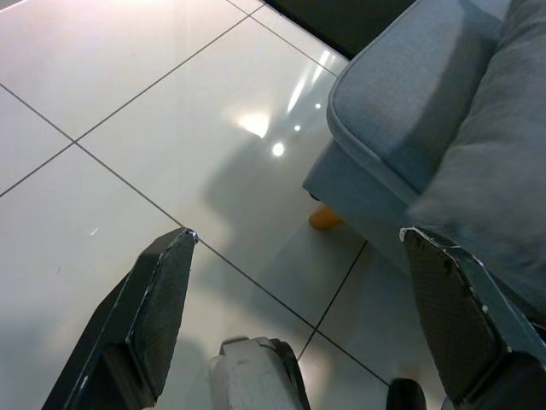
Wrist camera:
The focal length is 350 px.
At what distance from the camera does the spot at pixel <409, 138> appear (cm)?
40.4 cm
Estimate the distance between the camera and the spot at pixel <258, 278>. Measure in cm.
64.5 cm
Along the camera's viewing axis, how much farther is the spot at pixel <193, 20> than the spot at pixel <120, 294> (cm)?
81.8 cm
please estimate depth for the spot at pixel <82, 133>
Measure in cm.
68.2 cm
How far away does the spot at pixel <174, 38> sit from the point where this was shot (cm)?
85.0 cm
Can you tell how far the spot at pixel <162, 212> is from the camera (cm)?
65.1 cm
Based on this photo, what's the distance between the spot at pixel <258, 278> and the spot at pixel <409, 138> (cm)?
37.2 cm
